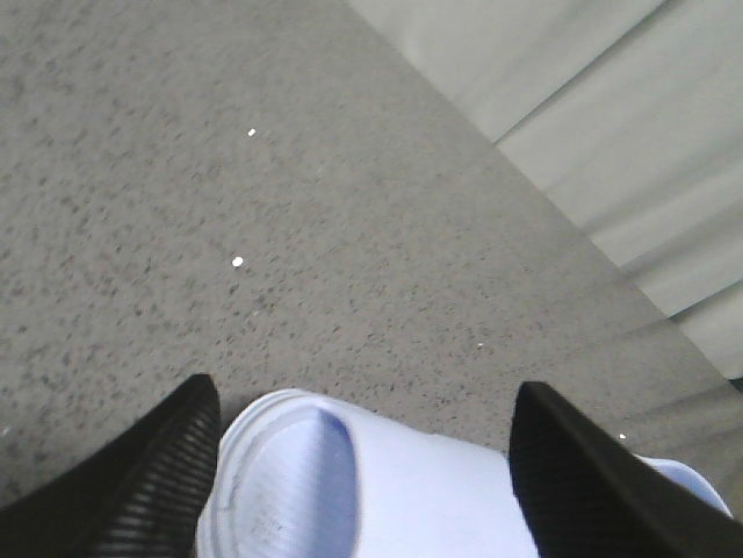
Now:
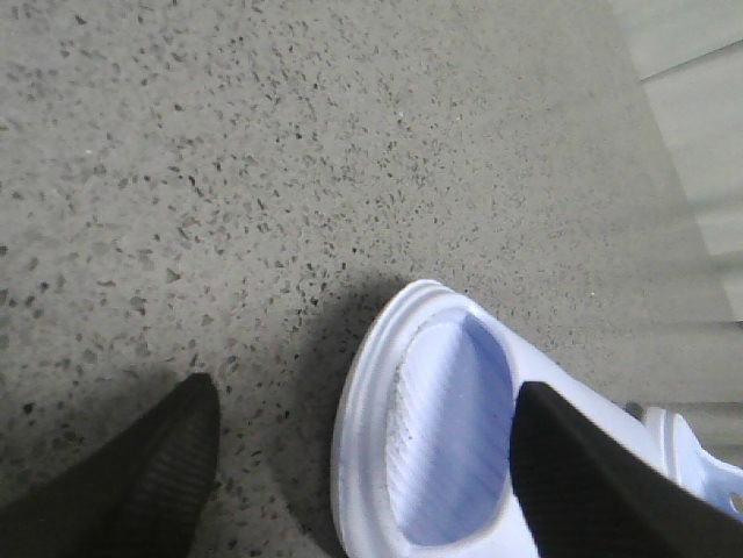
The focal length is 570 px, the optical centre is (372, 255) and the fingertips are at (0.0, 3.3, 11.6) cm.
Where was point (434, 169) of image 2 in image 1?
[282, 293]
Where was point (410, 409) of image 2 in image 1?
[276, 503]
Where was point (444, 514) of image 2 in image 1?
out of view
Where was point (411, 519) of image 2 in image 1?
out of view
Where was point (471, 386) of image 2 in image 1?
[348, 467]
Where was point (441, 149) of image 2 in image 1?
[286, 275]
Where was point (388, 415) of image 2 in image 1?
[236, 517]
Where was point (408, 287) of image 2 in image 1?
[251, 405]
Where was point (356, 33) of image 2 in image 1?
[180, 213]
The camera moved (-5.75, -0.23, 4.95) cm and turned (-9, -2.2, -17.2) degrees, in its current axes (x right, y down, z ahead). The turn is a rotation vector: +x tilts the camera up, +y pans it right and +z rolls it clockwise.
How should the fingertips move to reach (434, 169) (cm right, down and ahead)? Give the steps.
Same point in image 1: (282, 293)
Lens distortion: small
Corrected for the turn = (282, 293) rotated by (9, 2.2, 17.2) degrees = (310, 180)
Disparity in x = 310 − 434 = -124 px
Pixels from centre = 310 − 372 = -62 px
Depth = (focal length × move right − pixels from centre × move ahead) / disparity = (570 × (-5.75) − (-62) × 4.95) / (-124) = (-3277.5 − (-306.9)) / (-124) = -2970.6 / (-124) = 24.0 cm
Right of the camera = (x − centre x) × depth / focal length = (434 − 372) × 24.0 / 570 = 2.6 cm
Down from the camera = (y − centre y) × depth / focal length = (169 − 255) × 24.0 / 570 = -3.6 cm
Offset = (right, down, depth) − fingertips = (2.6, -3.6, 24.0) − (0.0, 3.3, 11.6) = (2.6, -6.9, 12.4) cm
Between the fingers? no
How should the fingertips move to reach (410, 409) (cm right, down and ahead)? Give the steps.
Same point in image 1: (276, 503)
Lens distortion: small
Corrected for the turn = (276, 503) rotated by (9, 2.2, 17.2) degrees = (250, 369)
Disparity in x = 250 − 410 = -160 px
Pixels from centre = 250 − 372 = -122 px
Depth = (focal length × move right − pixels from centre × move ahead) / disparity = (570 × (-5.75) − (-122) × 4.95) / (-160) = (-3277.5 − (-603.9)) / (-160) = -2673.6 / (-160) = 16.7 cm
Right of the camera = (x − centre x) × depth / focal length = (410 − 372) × 16.7 / 570 = 1.1 cm
Down from the camera = (y − centre y) × depth / focal length = (409 − 255) × 16.7 / 570 = 4.5 cm
Offset = (right, down, depth) − fingertips = (1.1, 4.5, 16.7) − (0.0, 3.3, 11.6) = (1.1, 1.2, 5.1) cm
Between the fingers? no
